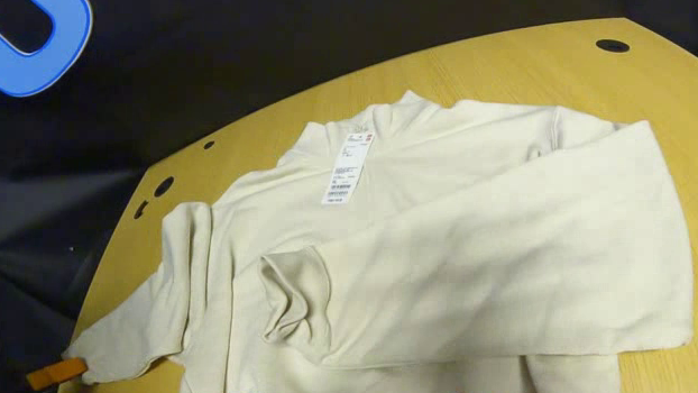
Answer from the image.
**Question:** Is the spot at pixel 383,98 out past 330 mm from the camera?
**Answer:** yes

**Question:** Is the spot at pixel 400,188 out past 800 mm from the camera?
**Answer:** no

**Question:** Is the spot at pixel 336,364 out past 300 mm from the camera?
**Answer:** no

